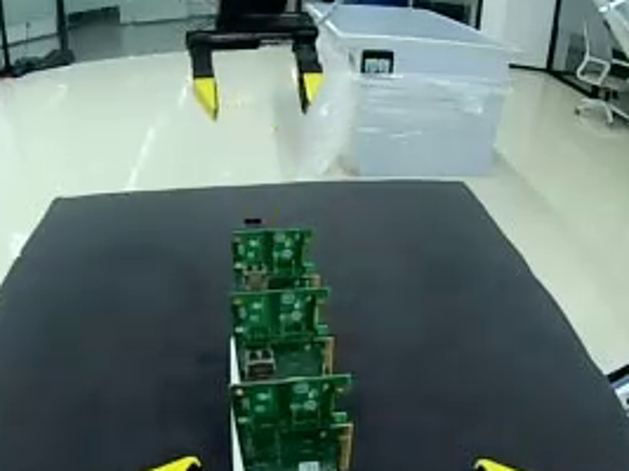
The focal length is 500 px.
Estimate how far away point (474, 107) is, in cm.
250.4
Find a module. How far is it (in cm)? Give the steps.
Position in the image: (290, 422)
Opposite edges: (239, 439), (352, 430)
Span in pixels = √((352 − 239)² + (439 − 430)²) = 113 px
Physical span ≈ 6.8 cm
Distance = focal length × physical span ÷ span in pixels = 500 × 6.8 ÷ 113 = 30.1 cm
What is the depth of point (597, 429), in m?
0.418
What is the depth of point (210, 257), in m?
0.605
